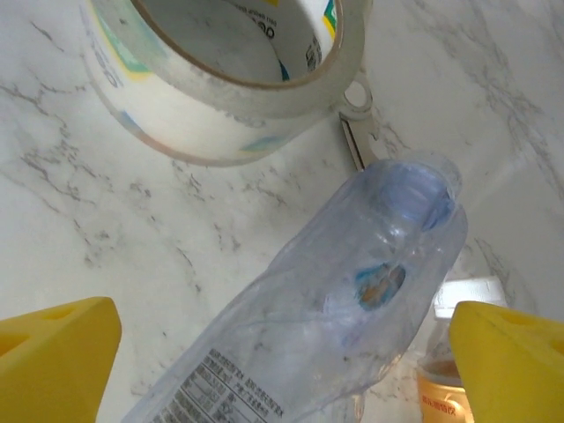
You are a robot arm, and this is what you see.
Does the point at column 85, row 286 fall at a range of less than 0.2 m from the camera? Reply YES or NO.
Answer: YES
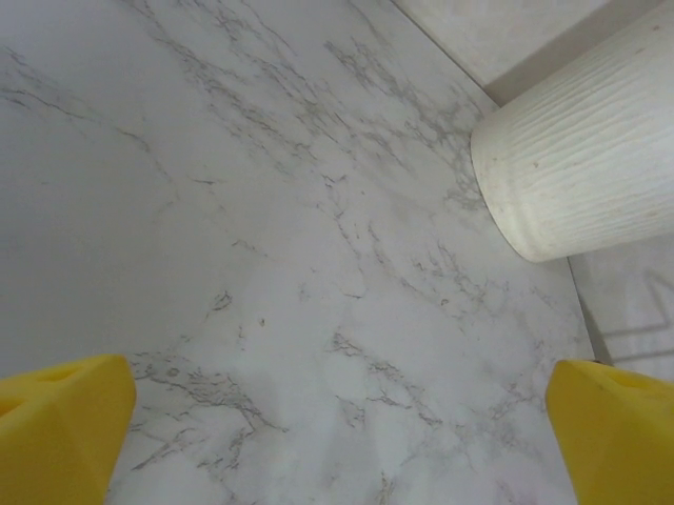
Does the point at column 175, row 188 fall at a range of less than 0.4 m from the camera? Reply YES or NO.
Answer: YES
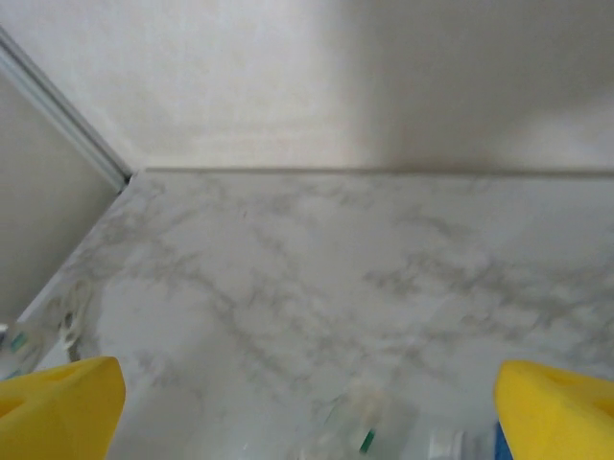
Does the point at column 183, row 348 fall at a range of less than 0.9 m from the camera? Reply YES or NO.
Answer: YES
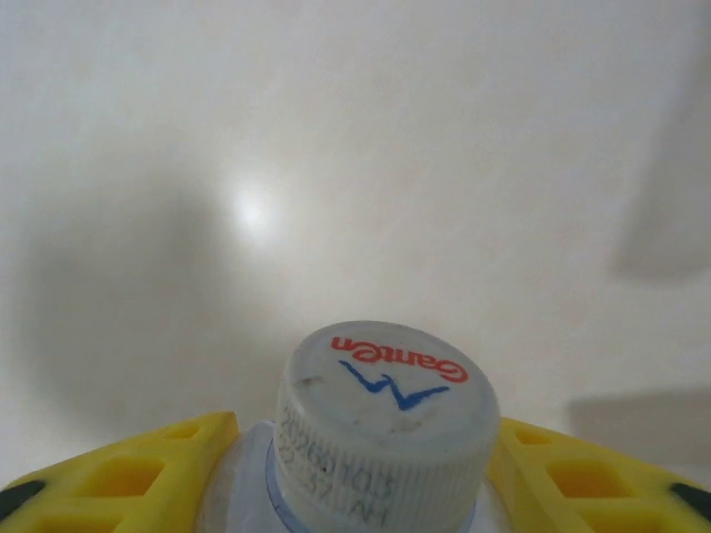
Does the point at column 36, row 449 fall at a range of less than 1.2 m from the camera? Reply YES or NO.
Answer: YES
